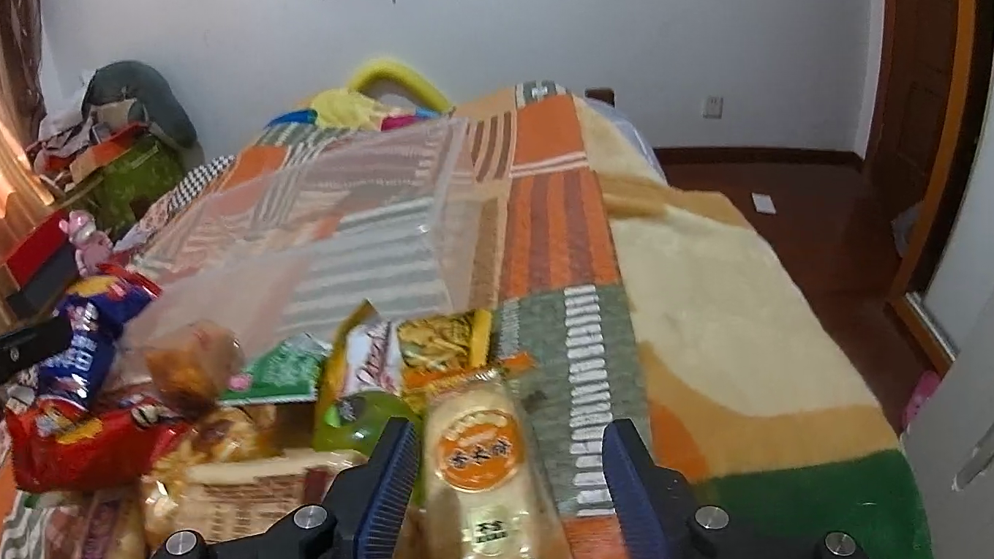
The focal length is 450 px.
For my lab report, what is the width of the orange label located at (481, 448)? Use a full sentence.
Answer: The span of the orange label located at (481, 448) from edge to edge is 0.029 meters.
